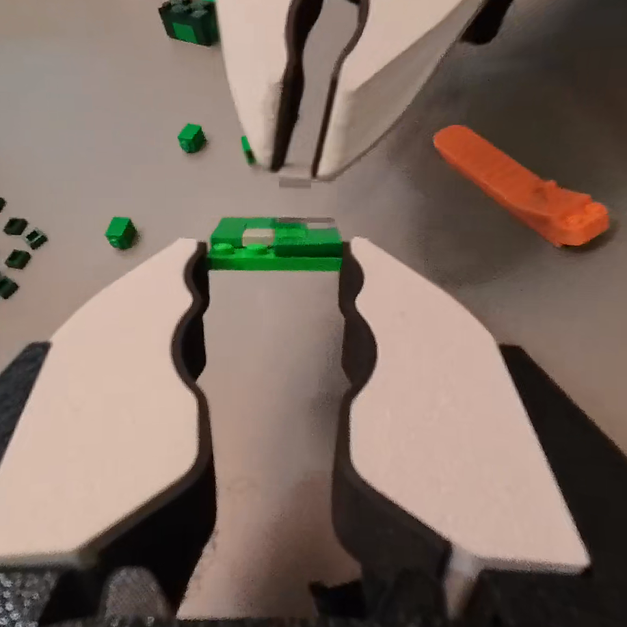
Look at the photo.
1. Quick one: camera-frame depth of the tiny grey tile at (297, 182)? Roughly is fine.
about 14cm
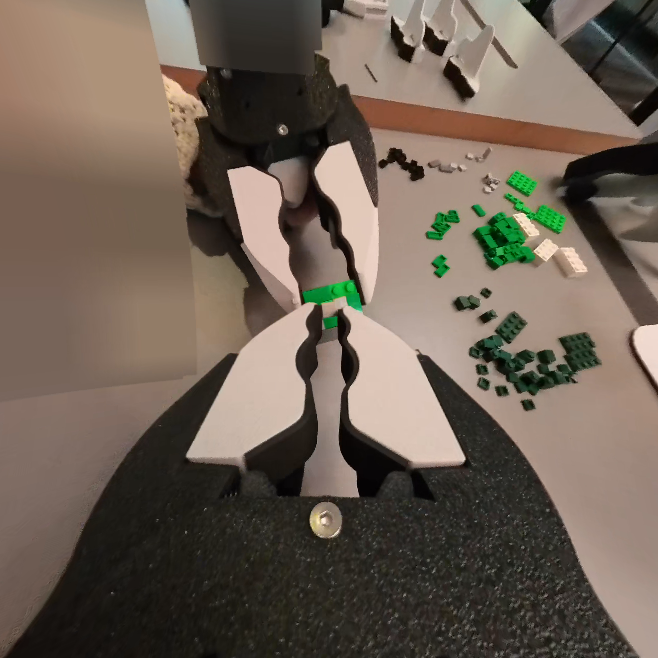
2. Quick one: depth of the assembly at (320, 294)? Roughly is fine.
about 16cm
